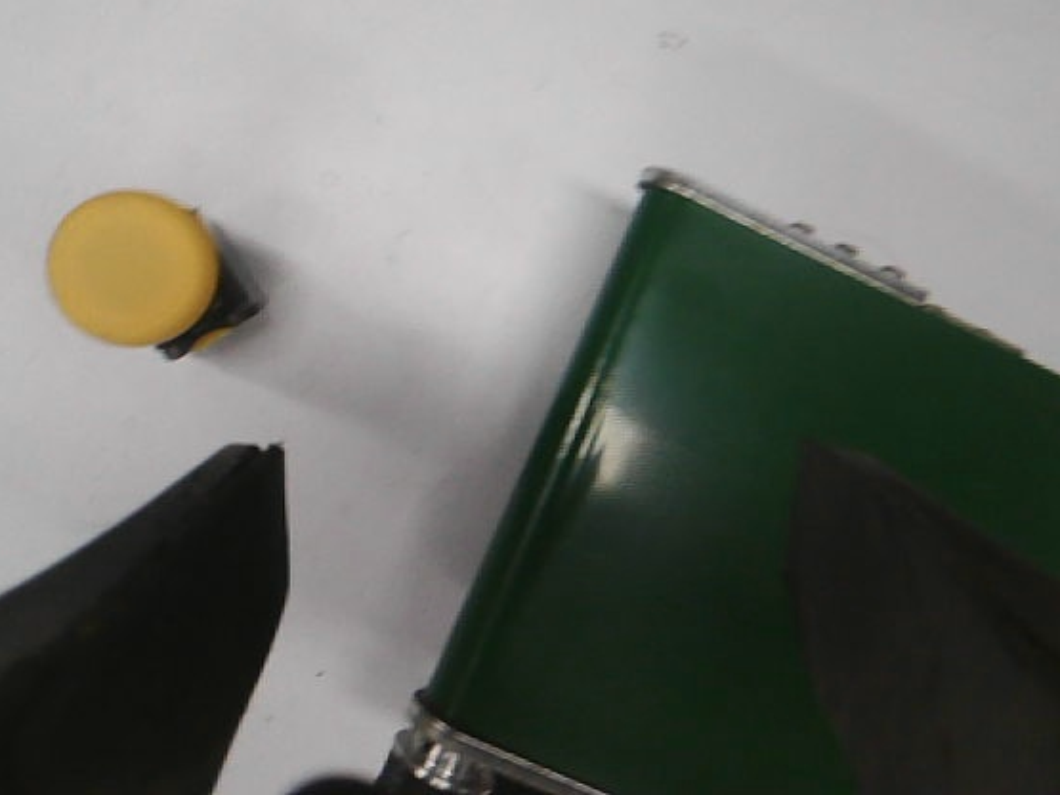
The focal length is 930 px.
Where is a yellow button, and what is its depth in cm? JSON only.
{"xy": [130, 255], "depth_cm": 22.4}
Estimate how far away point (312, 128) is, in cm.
30.8
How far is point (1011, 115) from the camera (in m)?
0.339
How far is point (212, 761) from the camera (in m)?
0.098
